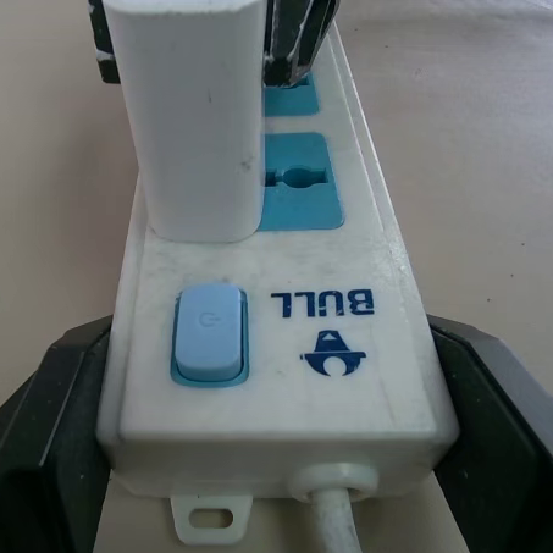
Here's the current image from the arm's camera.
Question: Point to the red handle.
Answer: I don't see a red handle.

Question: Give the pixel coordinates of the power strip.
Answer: (311,305)

